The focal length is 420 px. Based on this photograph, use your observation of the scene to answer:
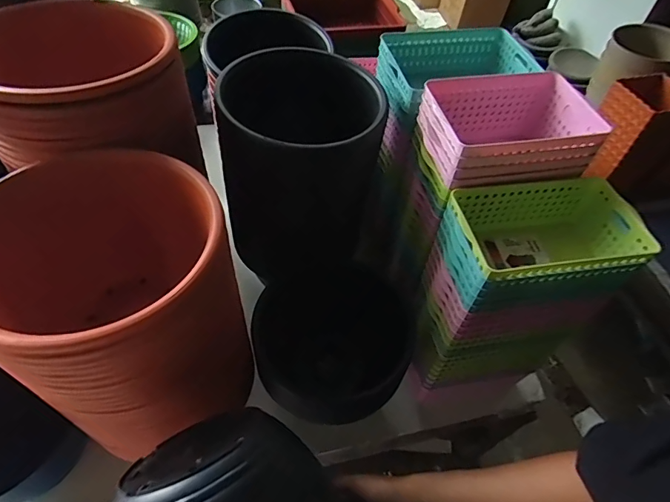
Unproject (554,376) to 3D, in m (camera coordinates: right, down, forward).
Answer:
(0.791, 0.452, 1.511)

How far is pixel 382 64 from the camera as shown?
870mm

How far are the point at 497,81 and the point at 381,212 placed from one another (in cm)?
33.5

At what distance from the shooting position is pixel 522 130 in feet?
2.64

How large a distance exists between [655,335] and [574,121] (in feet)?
3.37

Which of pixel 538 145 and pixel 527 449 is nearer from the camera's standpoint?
pixel 538 145

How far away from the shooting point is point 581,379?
4.931 feet

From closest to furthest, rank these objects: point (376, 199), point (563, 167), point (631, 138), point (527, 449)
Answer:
point (563, 167) < point (376, 199) < point (631, 138) < point (527, 449)

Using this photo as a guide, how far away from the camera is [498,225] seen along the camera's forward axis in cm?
74.2

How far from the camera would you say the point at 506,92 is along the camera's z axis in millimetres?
754

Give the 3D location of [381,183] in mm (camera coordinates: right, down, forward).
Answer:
(97, -140, 879)

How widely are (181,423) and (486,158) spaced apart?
635 millimetres

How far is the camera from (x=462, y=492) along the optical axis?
47.7 centimetres

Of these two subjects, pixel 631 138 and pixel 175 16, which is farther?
pixel 175 16

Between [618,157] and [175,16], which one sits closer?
[618,157]

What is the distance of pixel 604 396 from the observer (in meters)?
1.49

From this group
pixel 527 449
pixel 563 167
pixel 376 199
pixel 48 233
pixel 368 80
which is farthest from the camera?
pixel 527 449

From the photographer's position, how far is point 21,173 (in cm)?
55.7

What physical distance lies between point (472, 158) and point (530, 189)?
14.5cm

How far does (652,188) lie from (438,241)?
0.95 metres

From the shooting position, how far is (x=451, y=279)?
691 millimetres

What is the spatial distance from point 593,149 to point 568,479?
482 mm

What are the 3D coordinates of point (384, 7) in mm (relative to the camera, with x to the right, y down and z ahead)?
(174, -864, 1485)
